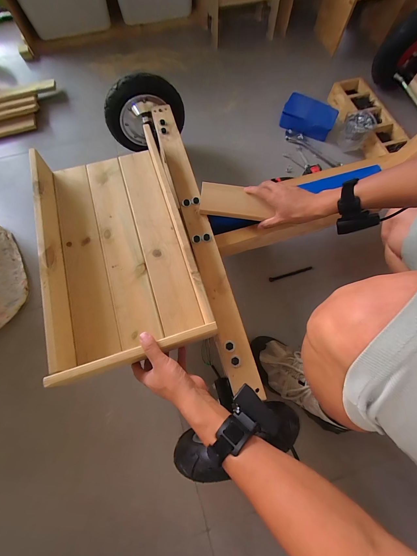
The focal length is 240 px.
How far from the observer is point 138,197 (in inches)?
23.10

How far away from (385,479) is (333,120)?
111.0cm

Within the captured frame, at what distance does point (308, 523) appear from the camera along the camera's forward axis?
0.24 meters

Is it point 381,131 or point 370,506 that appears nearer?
point 370,506

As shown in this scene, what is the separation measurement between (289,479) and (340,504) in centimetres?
5.2

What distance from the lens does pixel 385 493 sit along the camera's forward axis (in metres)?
0.51

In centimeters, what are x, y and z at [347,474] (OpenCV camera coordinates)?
(31.4, 44.3, 54.1)

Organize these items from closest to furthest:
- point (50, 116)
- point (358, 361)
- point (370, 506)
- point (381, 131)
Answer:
point (358, 361)
point (370, 506)
point (381, 131)
point (50, 116)

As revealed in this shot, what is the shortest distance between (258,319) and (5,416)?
70.3 cm

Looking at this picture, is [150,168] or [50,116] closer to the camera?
[150,168]

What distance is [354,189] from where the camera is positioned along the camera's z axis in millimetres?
412

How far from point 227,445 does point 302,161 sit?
0.91 meters

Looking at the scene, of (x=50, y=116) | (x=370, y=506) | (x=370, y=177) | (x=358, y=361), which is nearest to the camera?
(x=358, y=361)

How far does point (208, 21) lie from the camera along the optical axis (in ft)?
3.38

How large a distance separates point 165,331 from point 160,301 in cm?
6.2

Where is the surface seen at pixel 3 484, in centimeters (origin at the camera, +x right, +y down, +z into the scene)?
(-48.0, 48.2, 56.5)

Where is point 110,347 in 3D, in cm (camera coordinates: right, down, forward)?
(-18.6, 13.1, 45.6)

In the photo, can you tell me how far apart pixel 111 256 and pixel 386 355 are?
19.87 inches

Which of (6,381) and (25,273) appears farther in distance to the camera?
(25,273)

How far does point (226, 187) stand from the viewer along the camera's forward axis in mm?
570

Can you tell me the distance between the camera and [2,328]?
2.101 feet

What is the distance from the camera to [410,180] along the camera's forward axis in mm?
360

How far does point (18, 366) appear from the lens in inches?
25.40
